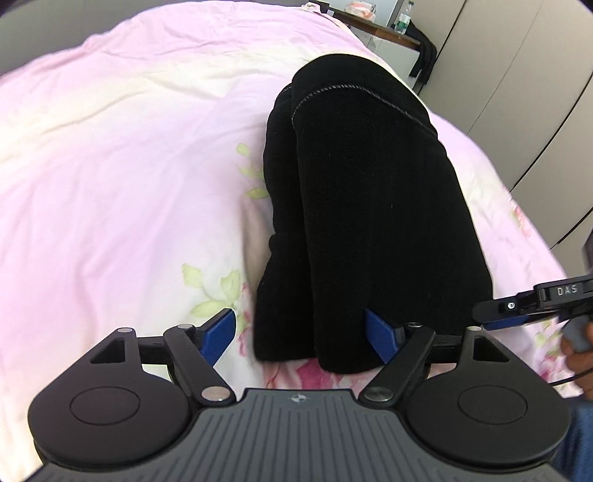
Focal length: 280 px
Q1. Which lies at a shorter distance from the camera: the pink bedspread at 111,156 or the black pants at 363,207?
A1. The black pants

Q2. Depth comparison between the spot at 328,428 and the spot at 219,162: which is farther?
A2. The spot at 219,162

Q3. Does the spot at 432,351 appear closer to the camera than the spot at 184,171 in this picture?
A3. Yes

